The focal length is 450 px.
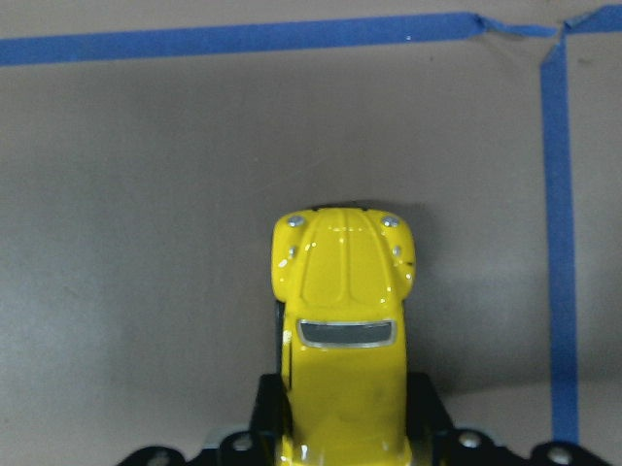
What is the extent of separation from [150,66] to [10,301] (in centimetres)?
10.4

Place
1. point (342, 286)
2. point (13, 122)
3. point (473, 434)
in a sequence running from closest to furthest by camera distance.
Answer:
1. point (473, 434)
2. point (342, 286)
3. point (13, 122)

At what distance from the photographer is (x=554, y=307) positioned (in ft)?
0.564

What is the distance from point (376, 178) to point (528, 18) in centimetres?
8.2

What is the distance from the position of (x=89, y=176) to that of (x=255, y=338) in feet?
0.287

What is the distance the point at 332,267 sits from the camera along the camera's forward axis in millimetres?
139

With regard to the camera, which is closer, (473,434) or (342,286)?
(473,434)

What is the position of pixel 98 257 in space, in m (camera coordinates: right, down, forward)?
(-0.082, 0.010, 0.170)

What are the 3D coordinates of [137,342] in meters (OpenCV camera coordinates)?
(-0.068, 0.042, 0.172)

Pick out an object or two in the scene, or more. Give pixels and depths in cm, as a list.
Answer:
- car [342, 321]: 13.4 cm

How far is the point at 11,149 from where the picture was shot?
0.553 ft

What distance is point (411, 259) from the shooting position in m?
0.145

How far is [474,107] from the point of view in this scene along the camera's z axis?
169 mm

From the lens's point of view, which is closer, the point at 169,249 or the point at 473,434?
the point at 473,434

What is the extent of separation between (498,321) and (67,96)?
0.184 meters

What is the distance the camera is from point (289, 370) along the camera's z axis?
0.136 meters

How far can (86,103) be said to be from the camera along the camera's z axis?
0.168 metres

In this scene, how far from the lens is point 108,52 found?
167 millimetres
